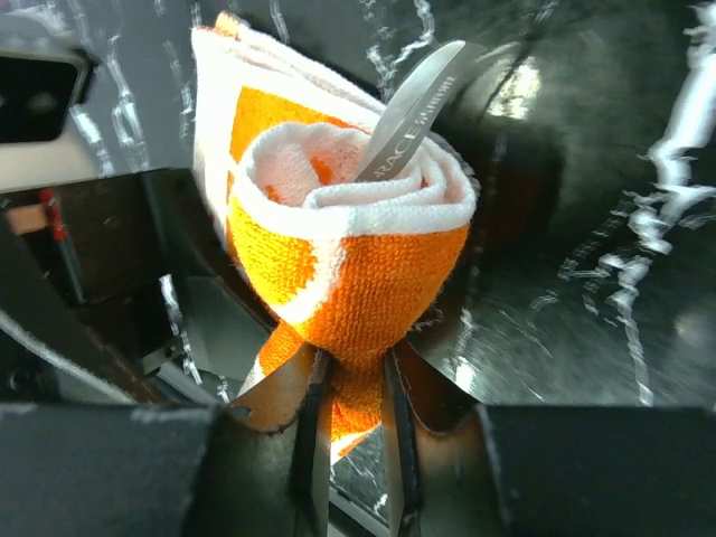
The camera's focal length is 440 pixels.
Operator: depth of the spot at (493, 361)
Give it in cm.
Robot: 15.5 centimetres.
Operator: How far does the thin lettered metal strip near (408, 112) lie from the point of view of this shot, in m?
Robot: 0.116 metres.
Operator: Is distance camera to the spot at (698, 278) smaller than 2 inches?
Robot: No.
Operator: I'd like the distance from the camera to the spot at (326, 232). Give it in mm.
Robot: 92 millimetres.
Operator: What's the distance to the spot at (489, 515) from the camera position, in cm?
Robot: 4.1 centimetres.
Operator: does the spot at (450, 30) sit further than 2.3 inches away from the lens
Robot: Yes.
